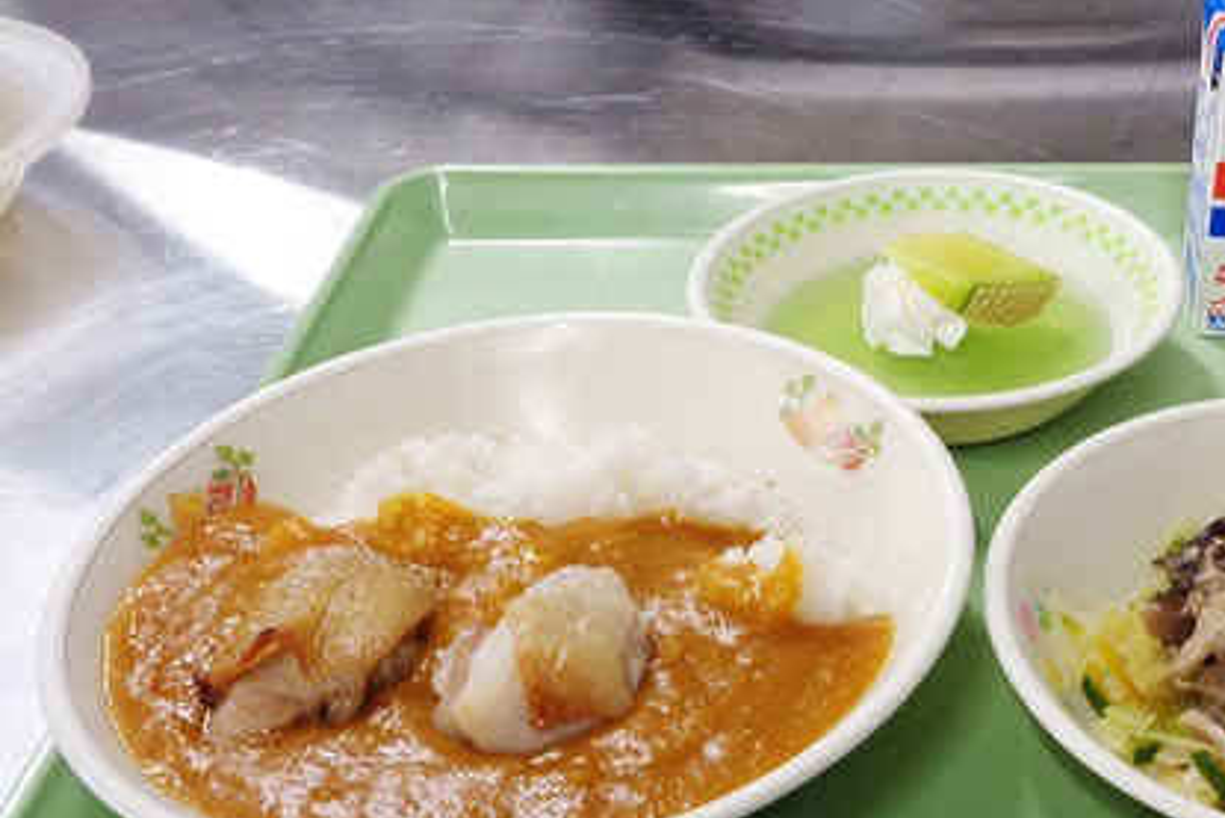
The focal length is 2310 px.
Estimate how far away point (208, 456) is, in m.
0.576
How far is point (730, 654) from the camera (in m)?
0.532
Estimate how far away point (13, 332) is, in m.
0.757
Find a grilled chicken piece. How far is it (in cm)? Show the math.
Location: (314, 642)
Edge pixels: (205, 724), (417, 571)
Apparent span = √((417 - 205)² + (724 - 571)²) = 261 px
Physical span ≈ 5.9 cm
Distance = focal length · physical span / apparent span = 2310 · 5.9 / 261 = 52.2 cm
